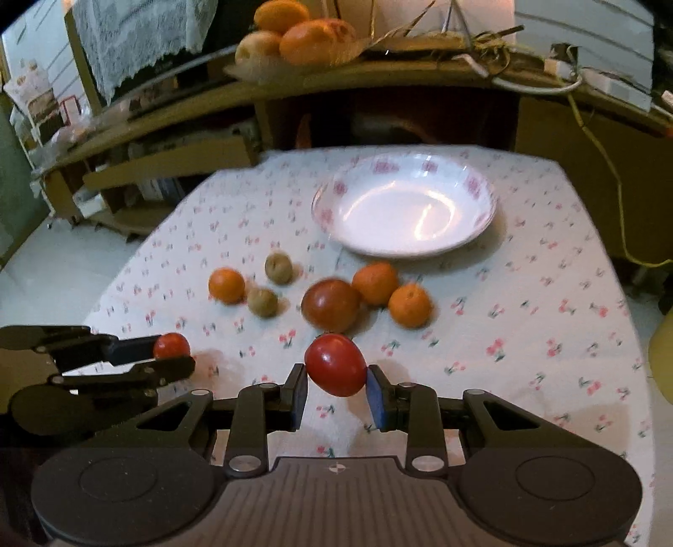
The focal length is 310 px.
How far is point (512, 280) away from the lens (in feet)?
0.776

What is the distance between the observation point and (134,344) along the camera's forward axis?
185 millimetres

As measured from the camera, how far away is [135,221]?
75.9 centimetres

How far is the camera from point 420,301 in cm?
21.6

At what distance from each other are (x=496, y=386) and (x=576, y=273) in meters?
0.144

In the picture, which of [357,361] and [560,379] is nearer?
[357,361]

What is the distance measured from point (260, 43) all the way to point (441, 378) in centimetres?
49.7

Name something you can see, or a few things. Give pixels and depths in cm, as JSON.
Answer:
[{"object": "tomato", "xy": [171, 344], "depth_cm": 19.6}]

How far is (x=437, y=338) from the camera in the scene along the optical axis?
0.217 meters

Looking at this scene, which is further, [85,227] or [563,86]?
[85,227]

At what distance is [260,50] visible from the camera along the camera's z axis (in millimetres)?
349

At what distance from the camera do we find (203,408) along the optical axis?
0.076m

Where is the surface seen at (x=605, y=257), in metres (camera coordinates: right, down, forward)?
(0.267, -0.039, 0.227)

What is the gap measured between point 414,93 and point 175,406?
1.924 ft

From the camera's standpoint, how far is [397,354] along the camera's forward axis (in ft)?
0.709

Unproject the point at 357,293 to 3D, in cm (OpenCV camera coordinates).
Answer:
(1.3, -0.2, 22.8)

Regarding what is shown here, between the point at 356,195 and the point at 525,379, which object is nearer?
the point at 525,379

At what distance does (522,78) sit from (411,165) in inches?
8.67
